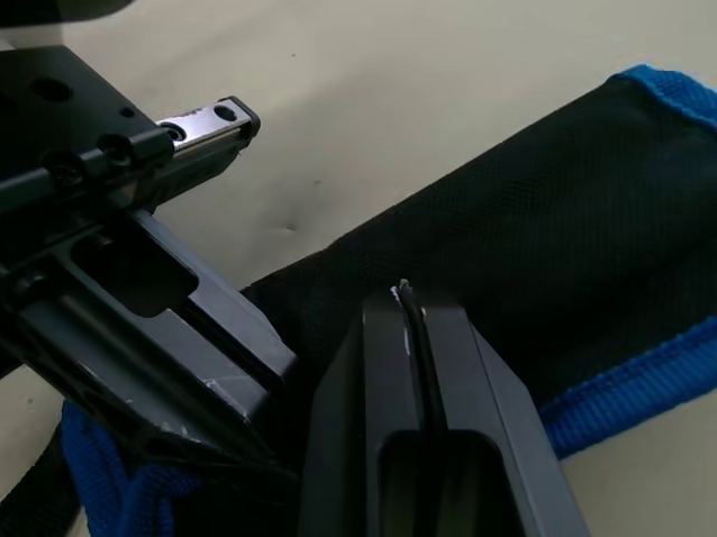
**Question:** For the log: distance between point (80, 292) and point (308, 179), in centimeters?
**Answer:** 8.3

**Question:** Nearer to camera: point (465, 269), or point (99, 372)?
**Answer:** point (99, 372)

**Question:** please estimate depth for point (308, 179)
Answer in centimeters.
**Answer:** 14.8

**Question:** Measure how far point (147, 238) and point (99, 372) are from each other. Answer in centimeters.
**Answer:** 3.2

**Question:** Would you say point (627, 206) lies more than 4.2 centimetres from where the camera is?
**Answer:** Yes.

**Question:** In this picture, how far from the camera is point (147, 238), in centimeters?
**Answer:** 9.6

